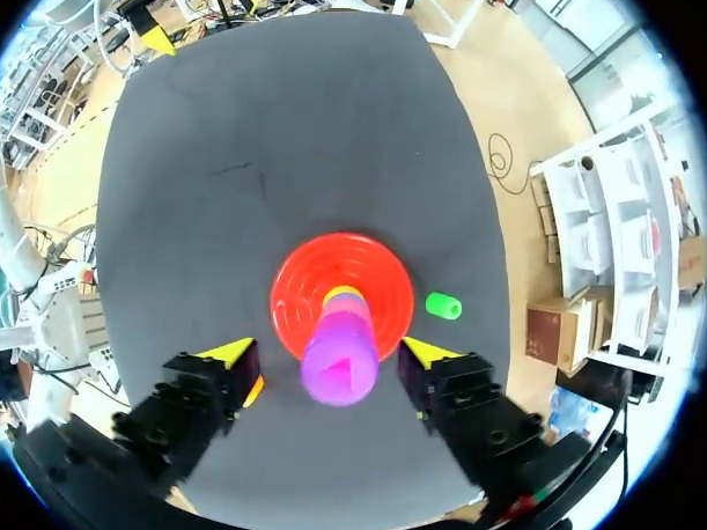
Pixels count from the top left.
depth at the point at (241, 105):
0.28 m.
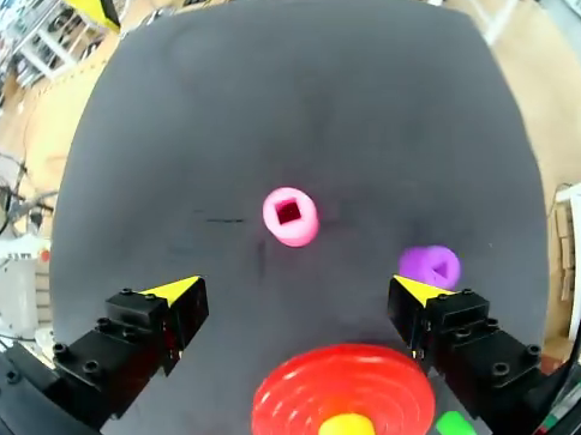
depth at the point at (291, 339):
0.21 m.
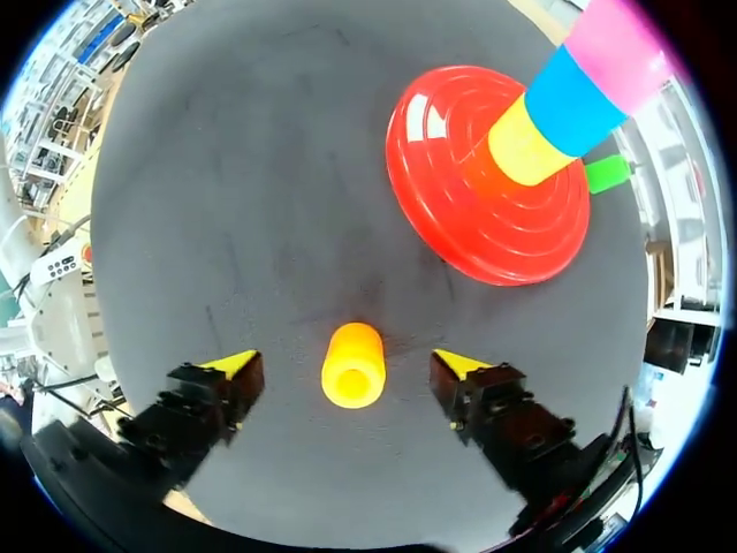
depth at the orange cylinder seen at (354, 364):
0.09 m.
